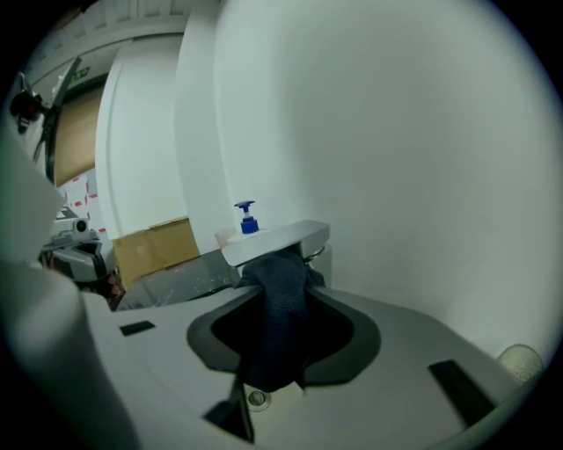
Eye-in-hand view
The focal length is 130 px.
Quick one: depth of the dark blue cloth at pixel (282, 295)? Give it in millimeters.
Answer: Measured from the camera, the dark blue cloth at pixel (282, 295) is 89 millimeters away.
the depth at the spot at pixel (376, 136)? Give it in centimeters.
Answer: Measured from the camera, the spot at pixel (376, 136) is 10.5 centimeters away.
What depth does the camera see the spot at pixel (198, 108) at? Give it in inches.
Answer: The estimated depth of the spot at pixel (198, 108) from the camera is 17.8 inches.
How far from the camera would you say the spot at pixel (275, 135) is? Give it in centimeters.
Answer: From the viewpoint of this photo, the spot at pixel (275, 135) is 23.3 centimeters away.
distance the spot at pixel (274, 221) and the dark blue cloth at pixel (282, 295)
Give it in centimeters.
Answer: Measured in 3D, the distance from the spot at pixel (274, 221) to the dark blue cloth at pixel (282, 295) is 24.3 centimeters.
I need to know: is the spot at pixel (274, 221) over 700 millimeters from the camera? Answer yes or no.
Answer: No.
